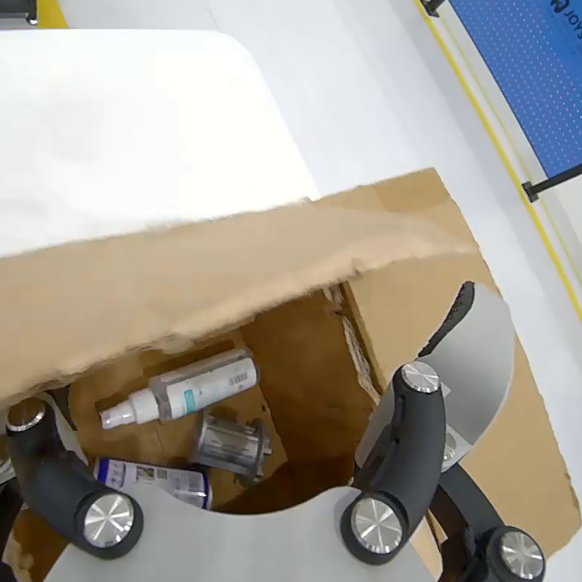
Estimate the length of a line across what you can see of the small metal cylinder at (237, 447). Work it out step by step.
Real span ≈ 6.7 cm
Opposite edges: (197, 436), (268, 457)
Span in pixels = √((268 − 197)² + (457 − 436)²) = 74 px
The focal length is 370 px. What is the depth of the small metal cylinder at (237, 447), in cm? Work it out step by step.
Distance from the camera = focal length × real span / span in pixels = 370 × 6.7 / 74 = 33.5 cm
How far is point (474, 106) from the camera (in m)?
2.335
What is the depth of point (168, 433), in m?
0.333
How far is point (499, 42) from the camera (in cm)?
222.5
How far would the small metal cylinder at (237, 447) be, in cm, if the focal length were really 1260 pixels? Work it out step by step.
Distance from the camera = focal length × real span / span in pixels = 1260 × 6.7 / 74 = 114.1 cm
